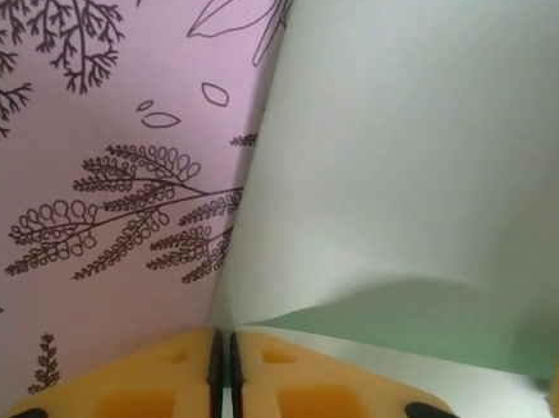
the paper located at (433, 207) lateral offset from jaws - right 43 mm
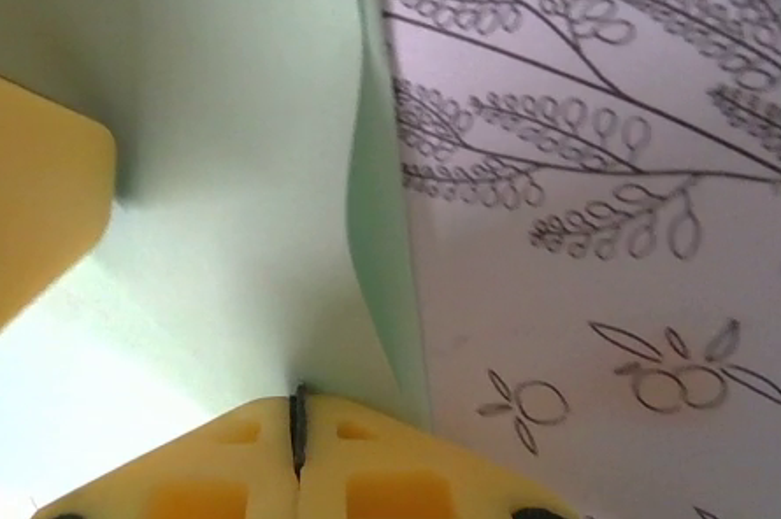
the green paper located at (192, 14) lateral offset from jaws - left 13 mm
